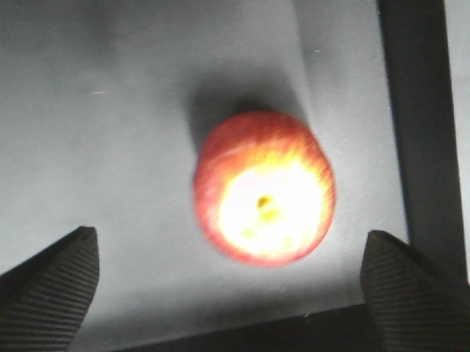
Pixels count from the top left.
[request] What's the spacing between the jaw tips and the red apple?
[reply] ~5.0 centimeters
